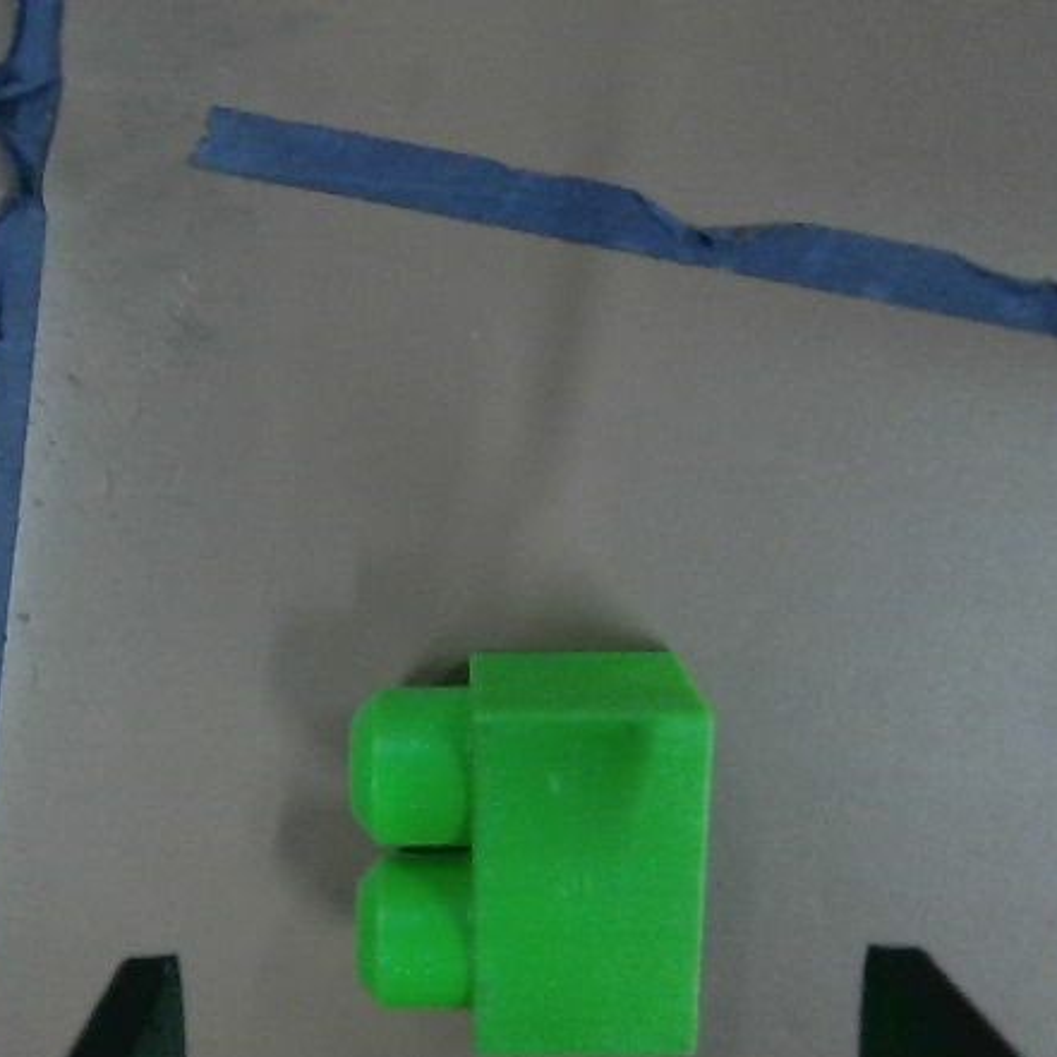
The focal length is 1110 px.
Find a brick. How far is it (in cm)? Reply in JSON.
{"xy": [586, 864], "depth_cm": 17.8}
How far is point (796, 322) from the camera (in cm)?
19.0
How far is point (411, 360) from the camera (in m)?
0.192
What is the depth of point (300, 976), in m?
0.221
